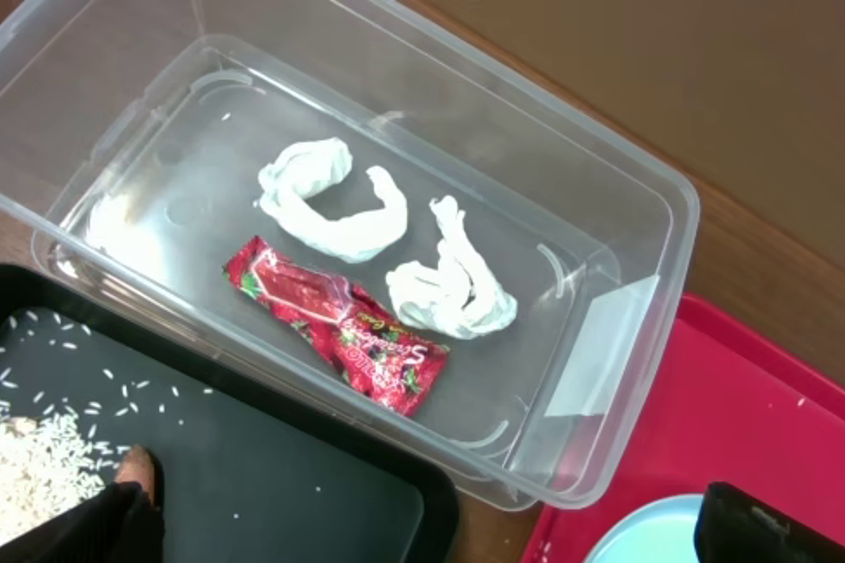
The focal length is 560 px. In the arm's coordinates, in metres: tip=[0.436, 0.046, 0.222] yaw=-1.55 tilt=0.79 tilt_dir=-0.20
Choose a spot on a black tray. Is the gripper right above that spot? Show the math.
Black tray: pixel (314, 513)
Where the gripper would land: (331, 498)
Offset right in the image ≈ -0.009 m
Offset up in the image ≈ -0.009 m
Image right, in the arm's axes = (cos(yaw), sin(yaw)) = (cos(-1.55), sin(-1.55)) = (0.021, -1.000)
Image up, in the arm's axes = (-sin(yaw), cos(yaw)) = (1.000, 0.021)
Move = offset right × image right + offset up × image up = -0.009 × (0.021, -1.000) + (-0.009) × (1.000, 0.021) = (-0.009, 0.009) m
Target = tip + move = (0.436, 0.046) + (-0.009, 0.009) = (0.427, 0.055) m
Distance to move = √((-0.009)² + 0.009²) = 0.013 m
Lined up (within 0.02 m)? 0.013 < 0.02, so yes
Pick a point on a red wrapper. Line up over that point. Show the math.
Red wrapper: pixel (380, 355)
Where the gripper would land: (331, 498)
Offset right in the image ≈ 0.022 m
Offset up in the image ≈ 0.078 m
Image right, in the arm's axes = (cos(yaw), sin(yaw)) = (cos(-1.55), sin(-1.55)) = (0.021, -1.000)
Image up, in the arm's axes = (-sin(yaw), cos(yaw)) = (1.000, 0.021)
Move = offset right × image right + offset up × image up = 0.022 × (0.021, -1.000) + 0.078 × (1.000, 0.021) = (0.078, -0.020) m
Target = tip + move = (0.436, 0.046) + (0.078, -0.020) = (0.514, 0.026) m
Distance to move = √(0.078² + (-0.020)²) = 0.081 m
Lined up already (within 0.02 m)? 0.081 ≥ 0.02, so no
